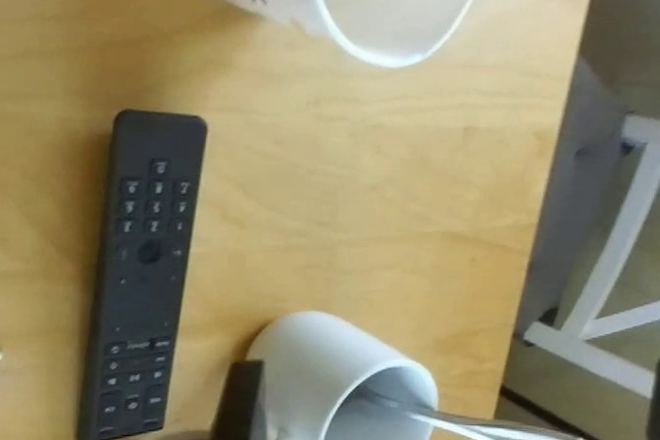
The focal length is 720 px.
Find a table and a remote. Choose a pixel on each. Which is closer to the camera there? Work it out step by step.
Table: pixel (322, 195), depth ≈ 43.1 cm
Remote: pixel (144, 276), depth ≈ 35.8 cm
Compare the depths: 35.8 < 43.1
Closer to the camera: remote
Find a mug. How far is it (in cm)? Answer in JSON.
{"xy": [307, 366], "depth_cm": 39.5}
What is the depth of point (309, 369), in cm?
39.1
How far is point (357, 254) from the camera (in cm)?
46.4
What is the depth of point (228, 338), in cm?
43.1
